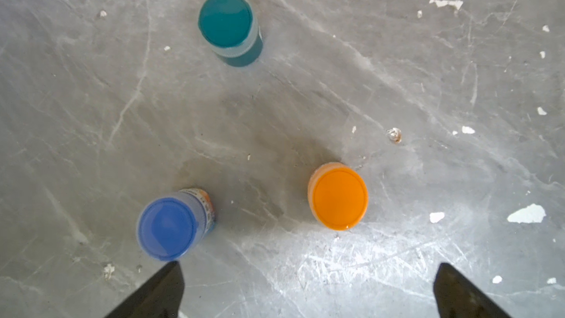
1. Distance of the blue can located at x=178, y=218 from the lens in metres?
0.141
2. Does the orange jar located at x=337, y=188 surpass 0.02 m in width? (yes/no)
yes
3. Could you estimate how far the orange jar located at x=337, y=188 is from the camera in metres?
0.143
